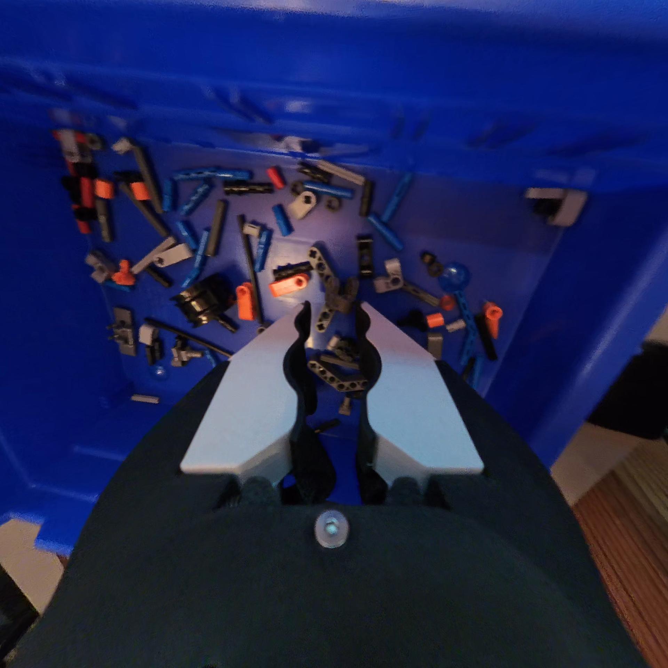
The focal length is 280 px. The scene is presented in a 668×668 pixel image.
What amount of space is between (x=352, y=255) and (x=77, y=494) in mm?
215

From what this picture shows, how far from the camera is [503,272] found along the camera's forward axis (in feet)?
0.483

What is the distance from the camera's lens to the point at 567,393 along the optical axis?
12.1 centimetres

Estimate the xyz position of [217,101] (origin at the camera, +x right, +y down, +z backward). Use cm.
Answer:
(-3.2, -6.5, -7.8)

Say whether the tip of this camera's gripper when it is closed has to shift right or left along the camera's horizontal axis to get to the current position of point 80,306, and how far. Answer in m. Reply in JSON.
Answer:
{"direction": "left", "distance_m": 0.159}

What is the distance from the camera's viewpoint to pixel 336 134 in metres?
0.094

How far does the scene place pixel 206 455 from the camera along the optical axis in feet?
0.214

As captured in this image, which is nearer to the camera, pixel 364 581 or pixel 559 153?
pixel 364 581

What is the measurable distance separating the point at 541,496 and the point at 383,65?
0.089 meters

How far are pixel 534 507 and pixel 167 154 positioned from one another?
0.652 ft

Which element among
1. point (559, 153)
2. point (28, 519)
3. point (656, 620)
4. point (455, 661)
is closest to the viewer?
point (455, 661)

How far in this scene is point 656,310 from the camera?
10.0 cm

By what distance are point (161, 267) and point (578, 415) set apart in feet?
0.769

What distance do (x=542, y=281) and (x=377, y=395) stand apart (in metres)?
0.122

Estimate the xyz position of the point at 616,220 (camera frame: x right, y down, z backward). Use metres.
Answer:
(0.109, -0.044, -0.108)

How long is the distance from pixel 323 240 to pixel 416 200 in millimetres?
51

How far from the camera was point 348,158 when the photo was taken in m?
0.123

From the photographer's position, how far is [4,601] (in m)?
1.439

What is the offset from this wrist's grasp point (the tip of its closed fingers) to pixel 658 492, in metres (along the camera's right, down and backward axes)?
(0.364, 0.194, -0.163)

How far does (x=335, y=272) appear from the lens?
0.160 m

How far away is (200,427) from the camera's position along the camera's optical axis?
72 mm

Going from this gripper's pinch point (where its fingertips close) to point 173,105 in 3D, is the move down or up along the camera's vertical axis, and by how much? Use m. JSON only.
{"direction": "up", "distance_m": 0.055}

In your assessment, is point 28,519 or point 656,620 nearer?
point 28,519

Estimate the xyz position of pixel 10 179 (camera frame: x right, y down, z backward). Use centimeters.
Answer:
(-15.4, -7.3, -13.3)

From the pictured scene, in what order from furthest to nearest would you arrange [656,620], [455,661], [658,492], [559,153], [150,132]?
[658,492]
[656,620]
[150,132]
[559,153]
[455,661]

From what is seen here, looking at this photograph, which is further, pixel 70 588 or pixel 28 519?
pixel 28 519

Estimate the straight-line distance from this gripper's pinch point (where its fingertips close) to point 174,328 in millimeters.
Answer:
118
